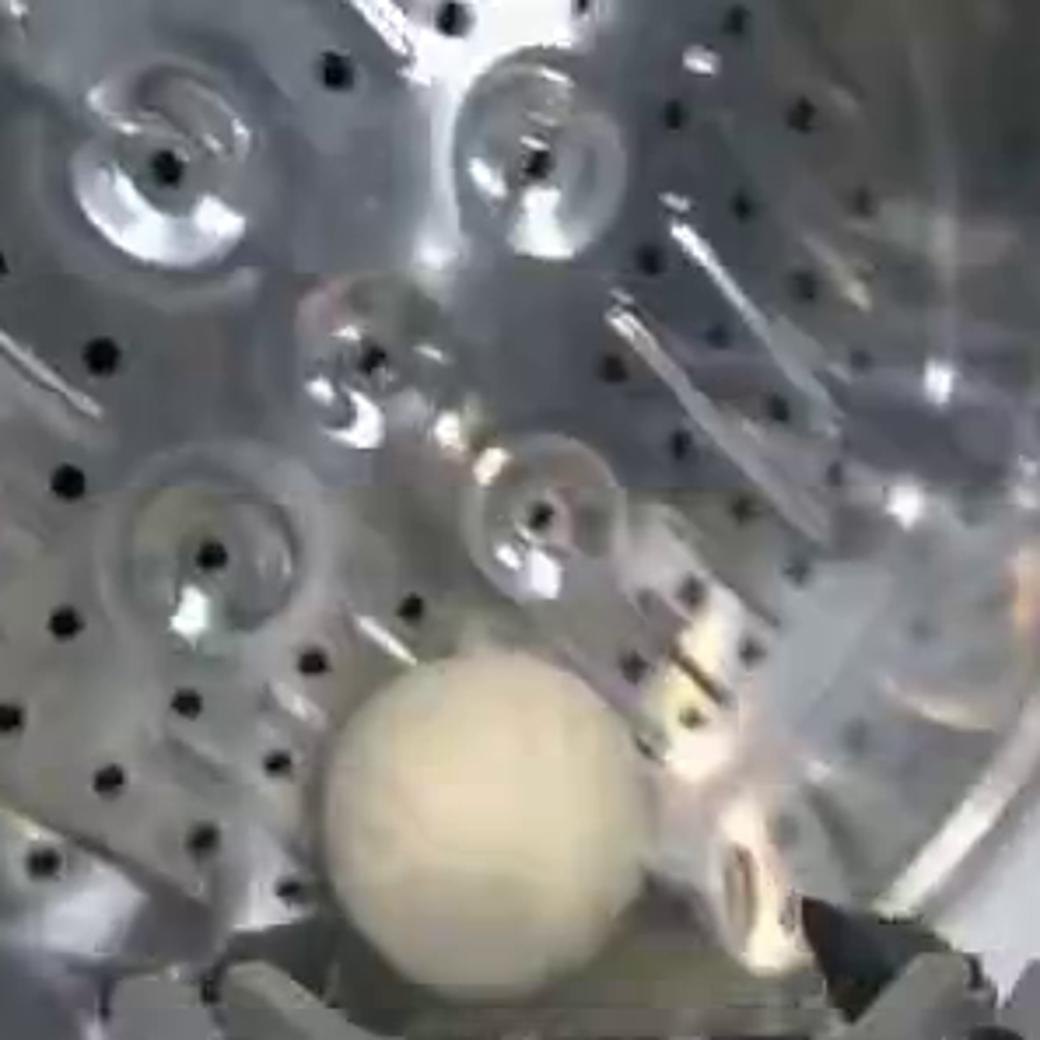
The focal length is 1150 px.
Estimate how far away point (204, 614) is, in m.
0.235
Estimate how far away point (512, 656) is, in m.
0.245
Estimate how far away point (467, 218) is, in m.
0.231
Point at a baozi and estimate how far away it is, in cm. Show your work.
Location: (477, 824)
Opposite edges: (369, 705), (604, 940)
Size in pixels = sqrt((604 - 369)^2 + (940 - 705)^2) = 332 px
Actual size ≈ 6.9 cm
Depth = focal length * actual size / size in pixels = 1150 * 6.9 / 332 = 23.9 cm
